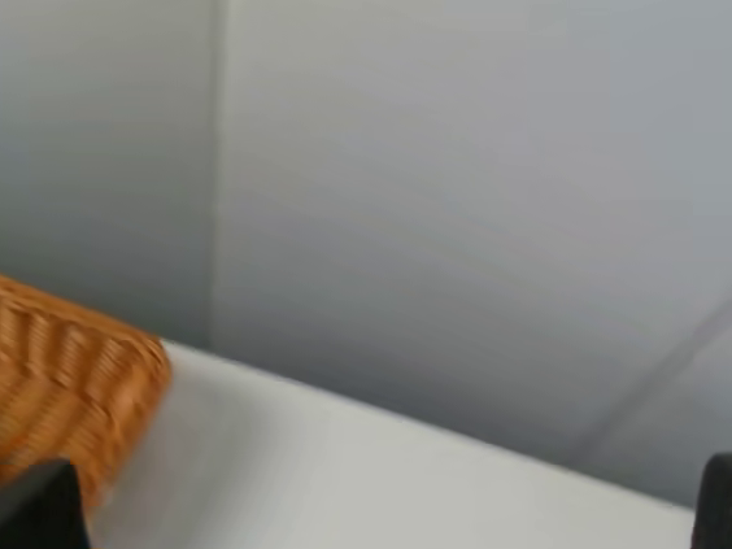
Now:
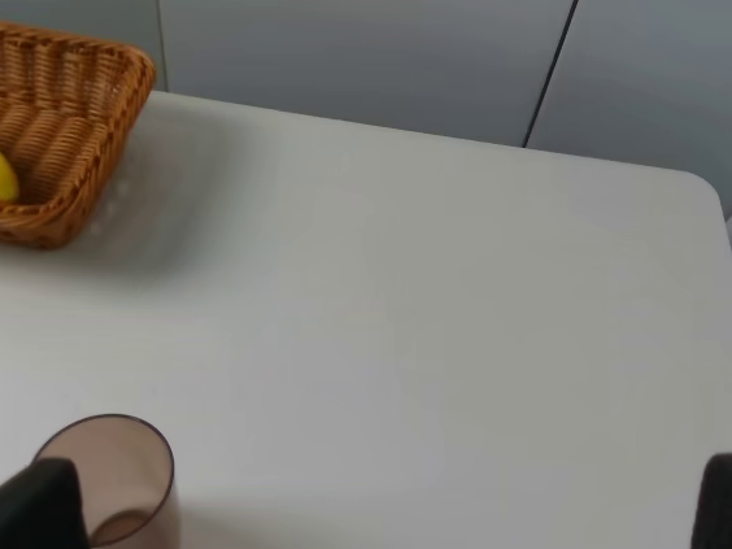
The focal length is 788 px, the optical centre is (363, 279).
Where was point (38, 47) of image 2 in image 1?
[39, 318]
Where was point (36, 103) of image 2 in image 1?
[30, 368]
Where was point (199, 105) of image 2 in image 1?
[220, 382]
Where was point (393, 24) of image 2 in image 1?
[466, 304]
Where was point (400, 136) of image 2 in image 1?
[450, 458]
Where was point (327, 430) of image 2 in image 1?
out of view
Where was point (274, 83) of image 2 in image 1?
[320, 315]
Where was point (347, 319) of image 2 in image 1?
out of view
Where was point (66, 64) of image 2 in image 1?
[70, 341]
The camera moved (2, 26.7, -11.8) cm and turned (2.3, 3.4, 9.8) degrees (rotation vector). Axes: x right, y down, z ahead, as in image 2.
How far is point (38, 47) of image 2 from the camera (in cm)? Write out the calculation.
In image 1: (39, 318)
Lens distortion: small
Without the rotation = (39, 318) rotated by (-2.3, -3.4, -9.8) degrees = (-4, 412)
Disparity in y = 412 − 47 = 365 px
Pixels from centre = 412 − 279 = 133 px
Depth = (focal length × move down − pixels from centre × move ahead) / disparity = (788 × 26.7 − 133 × (-11.8)) / 365 = (21039.6 − (-1569.4)) / 365 = 22609 / 365 = 61.9 cm
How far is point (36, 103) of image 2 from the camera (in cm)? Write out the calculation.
In image 1: (30, 368)
Lens distortion: small
Without the rotation = (30, 368) rotated by (-2.3, -3.4, -9.8) degrees = (-5, 464)
Disparity in y = 464 − 103 = 361 px
Pixels from centre = 464 − 279 = 185 px
Depth = (focal length × move down − pixels from centre × move ahead) / disparity = (788 × 26.7 − 185 × (-11.8)) / 361 = (21039.6 − (-2183)) / 361 = 23222.6 / 361 = 64.3 cm
